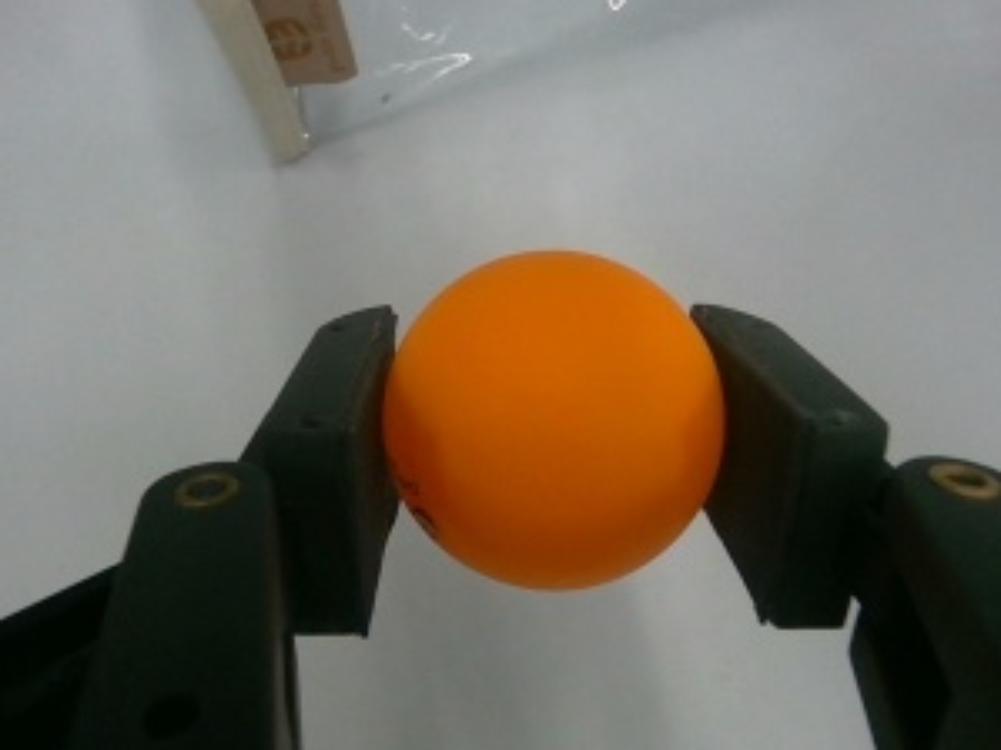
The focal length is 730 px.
how wide the orange ball is?
41mm

Say the depth of the orange ball.
Maybe 84mm.

